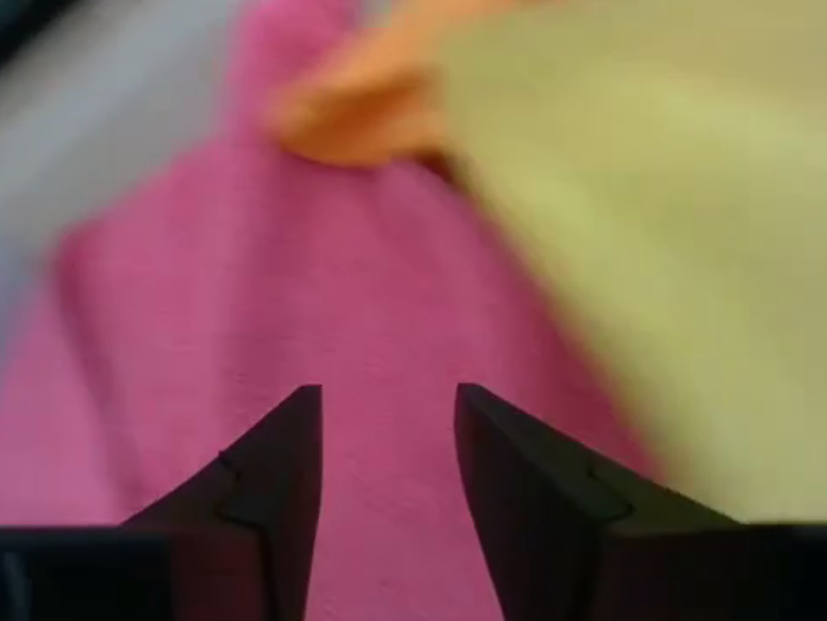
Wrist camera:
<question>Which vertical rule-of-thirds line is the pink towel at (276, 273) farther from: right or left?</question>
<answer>Right.</answer>
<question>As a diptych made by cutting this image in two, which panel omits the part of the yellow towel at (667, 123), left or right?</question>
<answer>Left.</answer>
